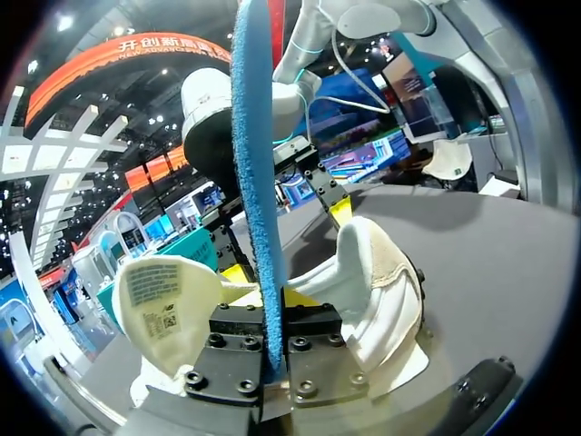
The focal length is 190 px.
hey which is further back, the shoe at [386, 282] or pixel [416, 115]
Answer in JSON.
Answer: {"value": "pixel [416, 115]"}
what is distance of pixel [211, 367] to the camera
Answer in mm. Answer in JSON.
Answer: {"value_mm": 48}
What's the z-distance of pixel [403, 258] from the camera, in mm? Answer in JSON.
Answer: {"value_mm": 93}
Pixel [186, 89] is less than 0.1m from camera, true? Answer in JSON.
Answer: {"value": false}
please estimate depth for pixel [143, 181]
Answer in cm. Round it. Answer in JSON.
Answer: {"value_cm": 544}
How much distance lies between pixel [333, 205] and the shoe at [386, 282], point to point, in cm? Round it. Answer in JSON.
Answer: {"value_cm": 8}
